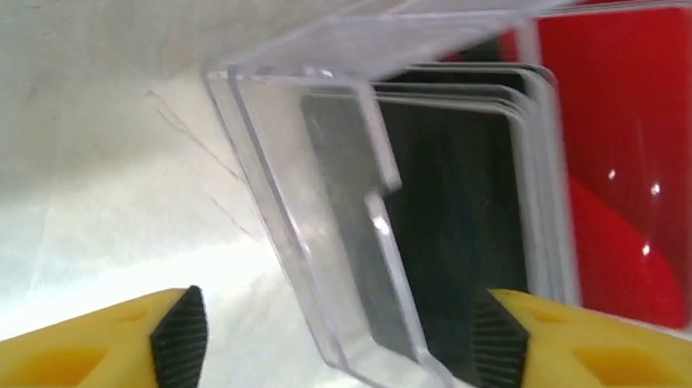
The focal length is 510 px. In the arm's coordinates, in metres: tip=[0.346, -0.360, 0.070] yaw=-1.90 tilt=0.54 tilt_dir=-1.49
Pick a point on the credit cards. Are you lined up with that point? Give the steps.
Credit cards: at (630, 175)
Spot straight below the gripper: (245, 214)
Gap right in the image ≈ 0.069 m
Gap up in the image ≈ 0.018 m
Image right, in the arm's axes = (cos(yaw), sin(yaw)) = (cos(-1.90), sin(-1.90)) = (-0.323, -0.946)
Image up, in the arm's axes = (-sin(yaw), cos(yaw)) = (0.946, -0.323)
Move = gap right · image right + gap up · image up = 0.069 · (-0.323, -0.946) + 0.018 · (0.946, -0.323) = (-0.005, -0.071) m
New position = tip + move = (0.346, -0.360) + (-0.005, -0.071) = (0.341, -0.431) m
Distance to move = √((-0.005)² + (-0.071)²) = 0.071 m
Lined up (within 0.02 m)? 0.071 ≥ 0.02, so no
